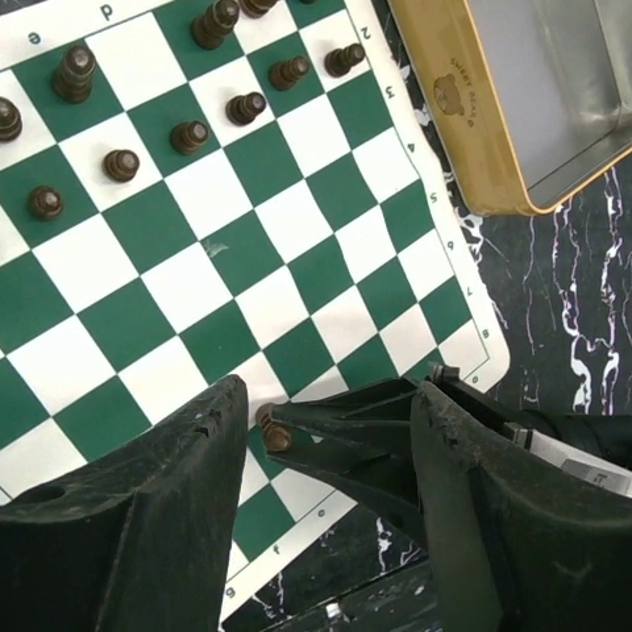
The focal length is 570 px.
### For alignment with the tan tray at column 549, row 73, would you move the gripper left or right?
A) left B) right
B

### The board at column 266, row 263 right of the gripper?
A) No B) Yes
A

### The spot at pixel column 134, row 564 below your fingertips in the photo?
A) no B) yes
B

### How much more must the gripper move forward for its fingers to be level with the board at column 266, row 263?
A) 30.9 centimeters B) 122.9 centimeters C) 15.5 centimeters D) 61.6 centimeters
C

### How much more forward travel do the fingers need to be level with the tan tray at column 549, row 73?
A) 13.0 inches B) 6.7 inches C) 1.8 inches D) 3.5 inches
A

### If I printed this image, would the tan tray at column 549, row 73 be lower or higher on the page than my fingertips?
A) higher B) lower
A

